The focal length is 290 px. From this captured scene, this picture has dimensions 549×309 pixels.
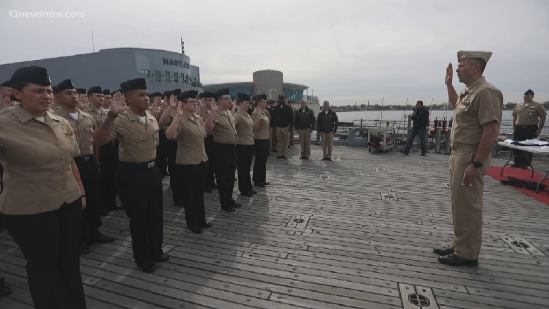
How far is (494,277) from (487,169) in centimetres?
104

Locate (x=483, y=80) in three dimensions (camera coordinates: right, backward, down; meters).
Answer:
(2.08, -2.86, -0.74)

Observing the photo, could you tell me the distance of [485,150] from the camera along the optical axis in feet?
8.74

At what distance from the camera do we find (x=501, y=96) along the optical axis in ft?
9.17

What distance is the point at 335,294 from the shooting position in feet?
8.33

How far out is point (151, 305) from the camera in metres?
2.43

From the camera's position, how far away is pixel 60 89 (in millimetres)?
3393

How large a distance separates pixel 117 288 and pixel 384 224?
131 inches

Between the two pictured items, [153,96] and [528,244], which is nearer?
[528,244]

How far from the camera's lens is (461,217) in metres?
2.96

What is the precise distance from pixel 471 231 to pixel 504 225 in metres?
1.66

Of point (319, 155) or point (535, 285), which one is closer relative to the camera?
point (535, 285)

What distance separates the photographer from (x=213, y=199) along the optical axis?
17.6ft

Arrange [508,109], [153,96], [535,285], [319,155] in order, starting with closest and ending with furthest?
[535,285]
[153,96]
[319,155]
[508,109]

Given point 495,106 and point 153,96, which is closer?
point 495,106

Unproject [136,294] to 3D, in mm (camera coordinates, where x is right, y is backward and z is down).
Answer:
(-1236, -2584, 1258)

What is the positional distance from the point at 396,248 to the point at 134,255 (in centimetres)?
293

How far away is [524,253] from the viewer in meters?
3.23

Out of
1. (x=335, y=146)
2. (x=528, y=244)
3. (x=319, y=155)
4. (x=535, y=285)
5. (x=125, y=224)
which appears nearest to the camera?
(x=535, y=285)

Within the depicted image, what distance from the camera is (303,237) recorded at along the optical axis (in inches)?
145

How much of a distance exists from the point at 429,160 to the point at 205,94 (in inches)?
299

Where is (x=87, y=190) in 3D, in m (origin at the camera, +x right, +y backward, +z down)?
(-2.34, -3.61, 0.45)

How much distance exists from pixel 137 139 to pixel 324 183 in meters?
4.40
